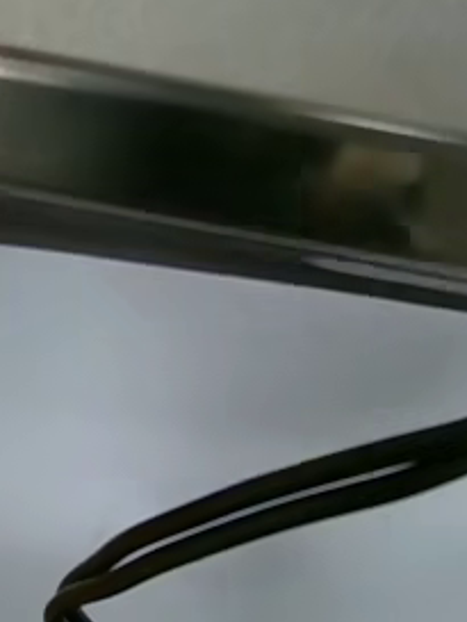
shallower of the spot at <108, 238> and the spot at <377, 224>: The spot at <377, 224>
shallower of the spot at <78, 393> and the spot at <199, 185>: The spot at <199, 185>
shallower of the spot at <5, 231> and the spot at <62, 579>: The spot at <5, 231>
